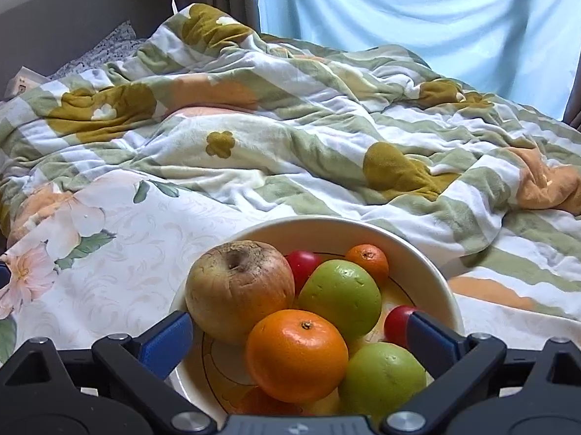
If you stood where the camera is, facing the same way, which way, left or right, would you turn your head to look straight at the cream bowl at pixel column 419, row 275?
a. left
b. right
b
Which half, bottom or top, does the grey headboard at pixel column 21, row 50 occupy after the frame is given a three-quarter turn anticlockwise?
a. top
b. bottom
a
